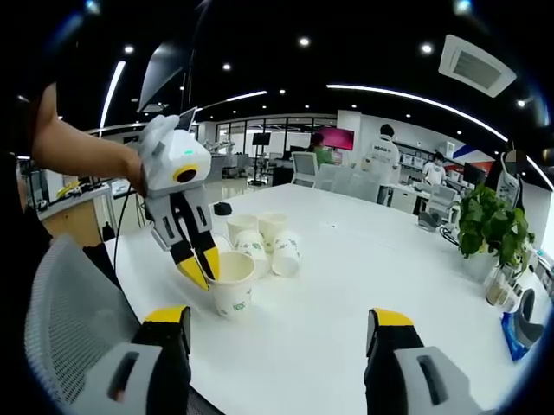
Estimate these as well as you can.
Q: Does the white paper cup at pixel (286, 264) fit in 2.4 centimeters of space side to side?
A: No
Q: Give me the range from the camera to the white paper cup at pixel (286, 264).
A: Approximately 0.348 meters.
